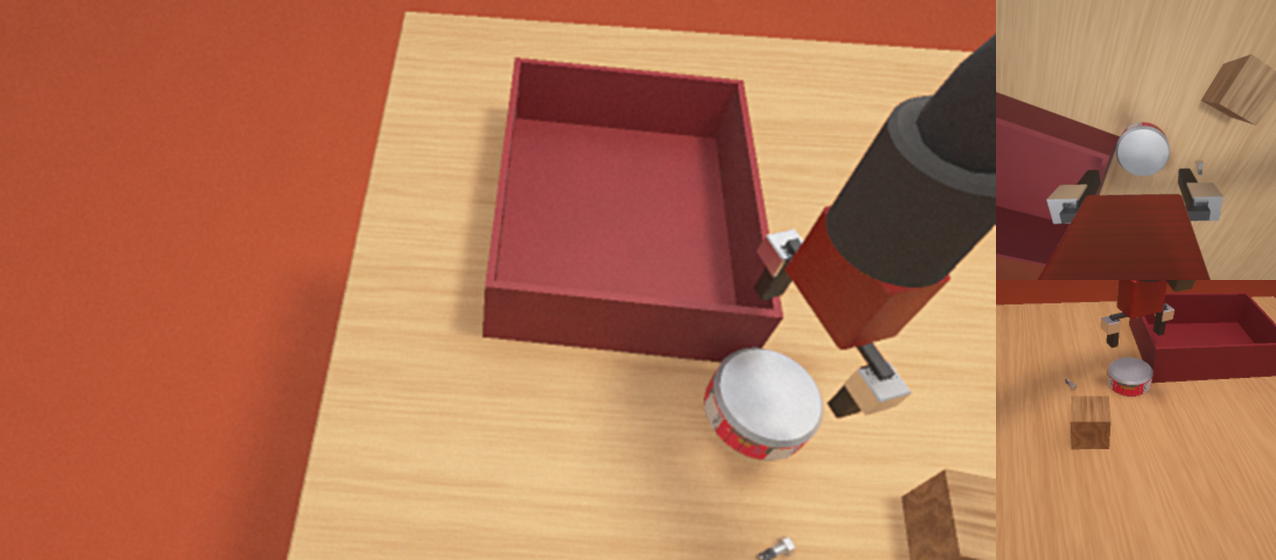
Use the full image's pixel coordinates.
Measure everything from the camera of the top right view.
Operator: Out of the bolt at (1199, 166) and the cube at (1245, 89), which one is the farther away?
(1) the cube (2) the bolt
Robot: (2)
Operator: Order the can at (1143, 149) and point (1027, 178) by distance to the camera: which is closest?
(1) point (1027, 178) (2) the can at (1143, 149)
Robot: (2)
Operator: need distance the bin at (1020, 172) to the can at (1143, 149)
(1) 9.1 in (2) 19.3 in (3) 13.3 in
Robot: (1)
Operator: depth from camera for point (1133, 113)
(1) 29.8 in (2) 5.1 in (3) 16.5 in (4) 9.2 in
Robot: (4)
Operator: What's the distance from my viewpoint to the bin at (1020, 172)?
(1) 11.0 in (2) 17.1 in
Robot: (1)
